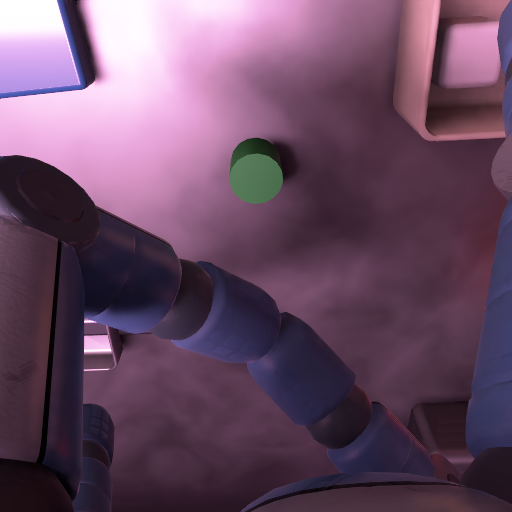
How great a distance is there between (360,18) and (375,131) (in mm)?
54

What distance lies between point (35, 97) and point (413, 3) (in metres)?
0.18

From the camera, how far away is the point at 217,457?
14.95 inches

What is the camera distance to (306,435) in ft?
1.21

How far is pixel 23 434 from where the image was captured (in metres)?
0.05

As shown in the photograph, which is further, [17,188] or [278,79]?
[278,79]

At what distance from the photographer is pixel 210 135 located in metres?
0.24

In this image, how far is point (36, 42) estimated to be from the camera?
8.01 inches

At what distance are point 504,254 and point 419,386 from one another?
300mm

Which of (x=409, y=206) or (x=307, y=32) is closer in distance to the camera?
(x=307, y=32)

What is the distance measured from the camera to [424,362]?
0.33 m

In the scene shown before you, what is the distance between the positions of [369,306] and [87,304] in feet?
0.78

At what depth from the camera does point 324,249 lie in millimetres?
280

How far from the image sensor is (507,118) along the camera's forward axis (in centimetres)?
9.2

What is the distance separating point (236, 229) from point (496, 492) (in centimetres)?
23.0

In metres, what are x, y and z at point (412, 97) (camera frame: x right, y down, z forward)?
(0.066, -0.067, 0.203)

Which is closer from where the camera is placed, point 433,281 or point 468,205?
point 468,205

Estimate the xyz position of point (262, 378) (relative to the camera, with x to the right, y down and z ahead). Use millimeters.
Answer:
(2, 32, 125)

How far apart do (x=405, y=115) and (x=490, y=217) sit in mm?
96

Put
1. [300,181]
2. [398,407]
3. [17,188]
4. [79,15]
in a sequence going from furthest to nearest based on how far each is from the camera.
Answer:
[398,407]
[300,181]
[79,15]
[17,188]

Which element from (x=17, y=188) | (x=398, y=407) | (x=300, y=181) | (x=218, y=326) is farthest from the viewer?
(x=398, y=407)

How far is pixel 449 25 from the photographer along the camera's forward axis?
0.638ft

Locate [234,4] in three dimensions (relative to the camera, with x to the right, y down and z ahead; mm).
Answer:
(-10, -112, 213)
